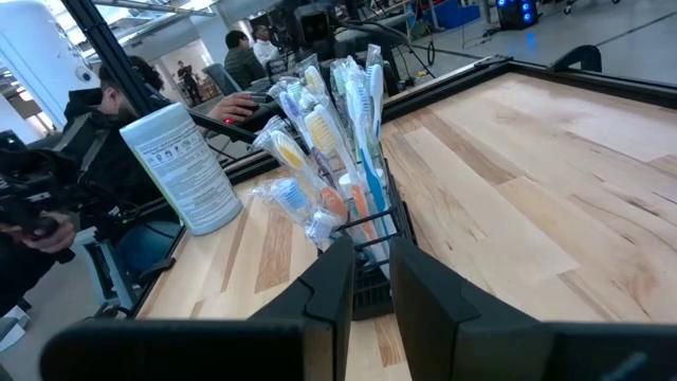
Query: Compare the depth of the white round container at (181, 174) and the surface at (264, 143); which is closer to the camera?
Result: The surface at (264, 143).
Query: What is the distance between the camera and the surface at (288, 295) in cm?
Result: About 6.8 centimetres.
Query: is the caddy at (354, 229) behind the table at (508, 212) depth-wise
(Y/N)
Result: N.
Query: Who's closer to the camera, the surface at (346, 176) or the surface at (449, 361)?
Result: The surface at (449, 361).
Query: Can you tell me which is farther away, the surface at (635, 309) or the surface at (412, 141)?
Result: The surface at (412, 141).
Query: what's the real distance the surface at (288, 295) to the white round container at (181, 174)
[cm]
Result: About 54.9 centimetres.
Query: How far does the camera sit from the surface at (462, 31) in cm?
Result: About 537.9 centimetres.
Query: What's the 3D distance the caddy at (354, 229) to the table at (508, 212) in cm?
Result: About 19.9 centimetres.
